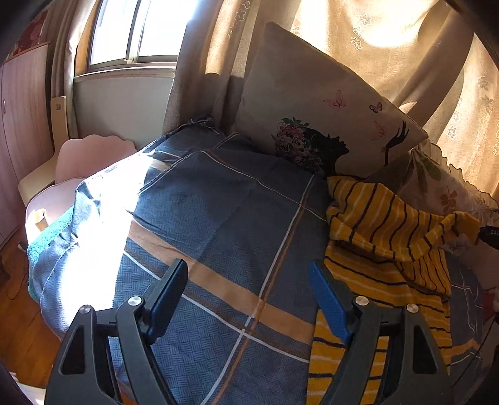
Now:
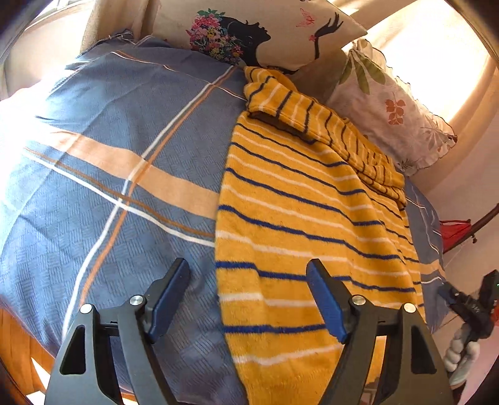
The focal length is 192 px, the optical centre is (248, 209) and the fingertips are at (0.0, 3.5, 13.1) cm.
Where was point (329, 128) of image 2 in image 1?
[393, 243]
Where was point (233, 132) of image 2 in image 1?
[323, 267]
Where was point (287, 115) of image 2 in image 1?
[359, 238]
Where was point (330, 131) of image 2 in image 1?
[394, 246]
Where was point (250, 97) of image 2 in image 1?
[331, 218]
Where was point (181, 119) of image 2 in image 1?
[283, 253]
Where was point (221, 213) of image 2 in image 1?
[315, 343]
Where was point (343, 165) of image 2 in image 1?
[402, 285]
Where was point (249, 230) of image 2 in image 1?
[331, 352]
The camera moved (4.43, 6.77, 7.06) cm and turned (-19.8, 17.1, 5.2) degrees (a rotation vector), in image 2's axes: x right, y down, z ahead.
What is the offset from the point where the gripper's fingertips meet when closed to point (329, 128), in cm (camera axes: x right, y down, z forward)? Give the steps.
Match in image 1: (393, 243)
Lens distortion: too large to triangulate
Estimated depth ≈ 28.0 cm
Right of the camera ≈ 13.5 cm
Down from the camera ≈ -13.5 cm
From the fingertips = (right, down, depth) - fingertips = (13.5, -13.5, 28.0) - (0.0, 3.5, 13.1) = (13.5, -17.0, 14.9) cm
Would closing now pinch that exact spot? no
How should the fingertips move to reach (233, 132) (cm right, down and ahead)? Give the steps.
Match in image 1: (323, 267)
Lens distortion: too large to triangulate
Estimated depth ≈ 20.1 cm
Right of the camera ≈ -1.7 cm
Down from the camera ≈ -8.5 cm
From the fingertips = (right, down, depth) - fingertips = (-1.7, -8.5, 20.1) - (0.0, 3.5, 13.1) = (-1.7, -12.0, 7.0) cm
Would closing now pinch that exact spot? no
